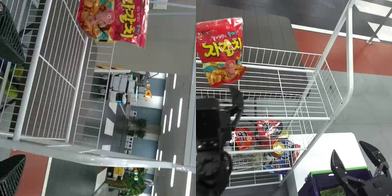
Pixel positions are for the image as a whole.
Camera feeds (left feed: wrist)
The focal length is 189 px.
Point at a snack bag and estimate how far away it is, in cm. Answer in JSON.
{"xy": [118, 19], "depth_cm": 53.1}
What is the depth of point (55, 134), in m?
0.518
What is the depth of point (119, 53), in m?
2.040
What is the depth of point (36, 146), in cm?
32.2
